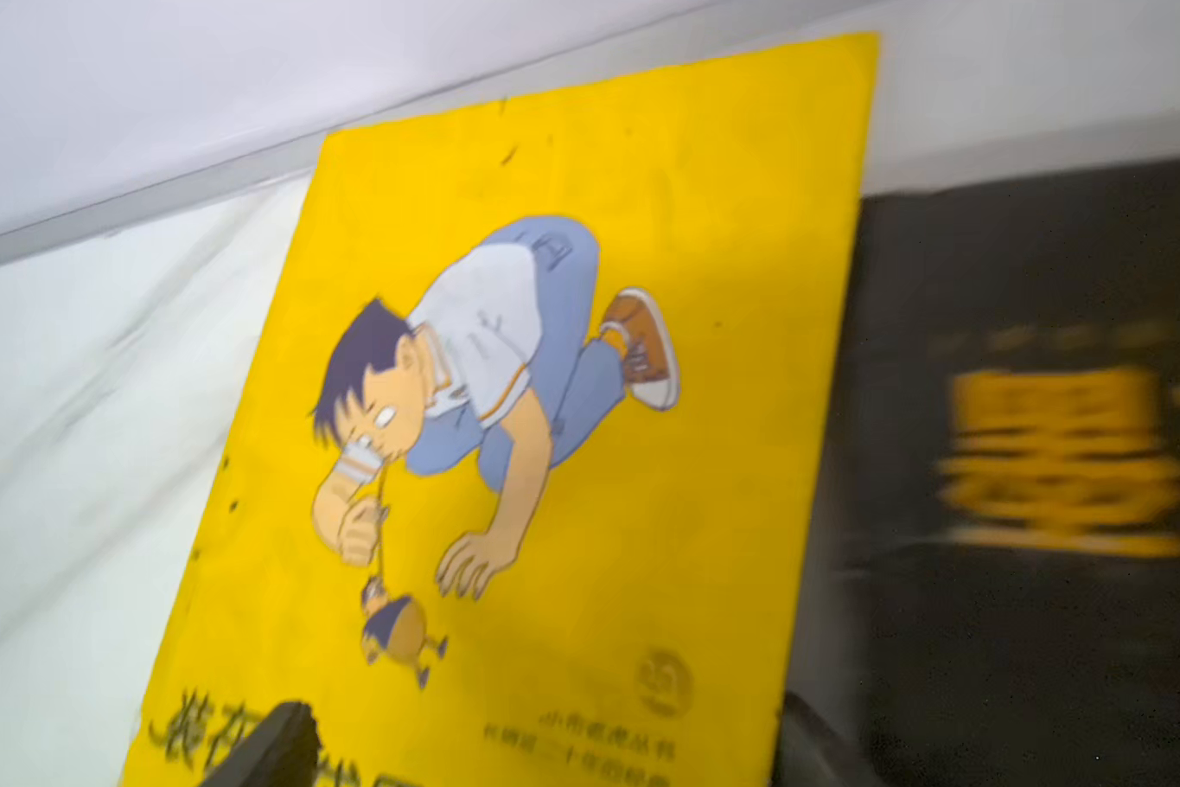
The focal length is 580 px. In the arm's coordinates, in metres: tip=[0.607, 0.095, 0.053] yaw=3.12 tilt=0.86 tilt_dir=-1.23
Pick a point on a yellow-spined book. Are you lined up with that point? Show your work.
Yellow-spined book: pixel (495, 559)
Spot straight below the gripper: (543, 718)
Error right in the image ≈ -0.010 m
Error up in the image ≈ 0.026 m
Image right, in the arm's axes = (cos(yaw), sin(yaw)) = (cos(3.12), sin(3.12)) = (-1.000, 0.022)
Image up, in the arm's axes = (-sin(yaw), cos(yaw)) = (-0.022, -1.000)
Move = error right * image right + error up * image up = -0.010 * (-1.000, 0.022) + 0.026 * (-0.022, -1.000) = (0.009, -0.026) m
New position = tip + move = (0.607, 0.095) + (0.009, -0.026) = (0.616, 0.069) m
Distance to move = sqrt(0.009^2 + (-0.026)^2) = 0.028 m
Lined up (within 0.02 m)? 0.028 >= 0.02, so no
